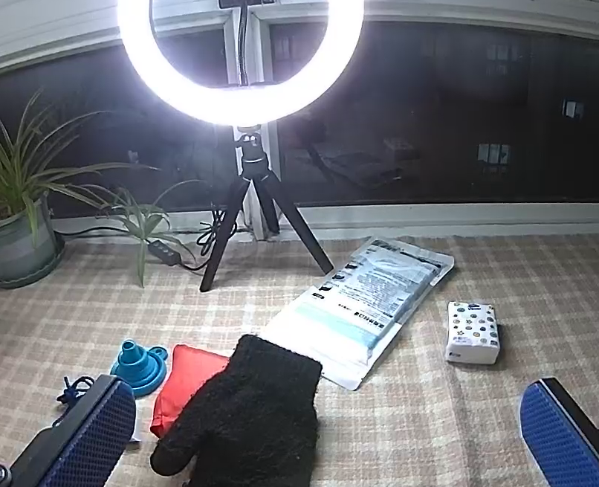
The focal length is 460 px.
Q: How far off is the spot at pixel (20, 262) from whoever took this picture? Report lengths in centimeters.
A: Looks like 60.1 centimetres.
Q: How far off is the spot at pixel (235, 108) from whoever took this picture? Report lengths in centimeters.
A: Looks like 47.9 centimetres.
Q: How far off is the spot at pixel (496, 42) from whoever took this picture? Report lengths in centimeters.
A: Looks like 56.4 centimetres.
Q: How far off is the spot at pixel (574, 233) from whoever took this picture? Report lengths in centimeters.
A: Looks like 64.2 centimetres.
Q: How far off is the spot at pixel (429, 62) from whoever took this picture? Report lengths in centimeters.
A: Looks like 59.0 centimetres.
